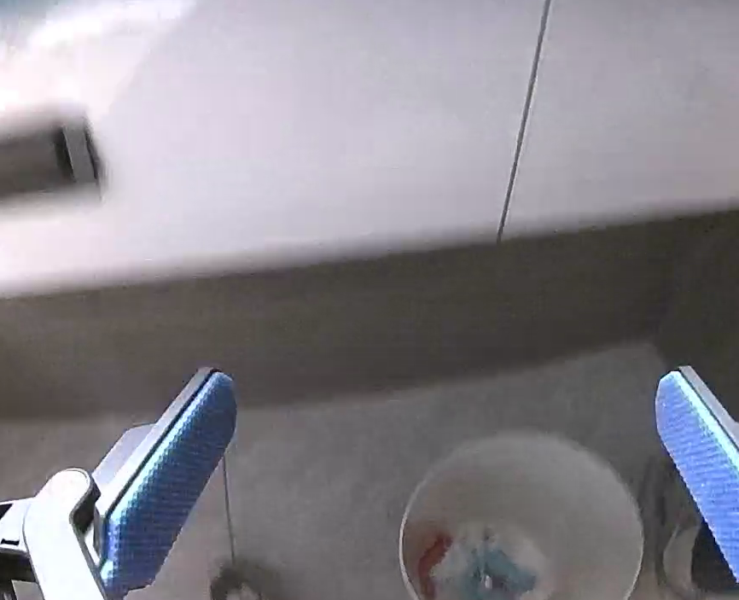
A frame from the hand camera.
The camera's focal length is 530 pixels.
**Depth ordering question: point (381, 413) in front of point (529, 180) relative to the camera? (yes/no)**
No.

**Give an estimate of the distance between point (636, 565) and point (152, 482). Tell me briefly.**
About 50.2 centimetres, straight-line.

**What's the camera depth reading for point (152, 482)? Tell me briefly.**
About 7.9 centimetres.

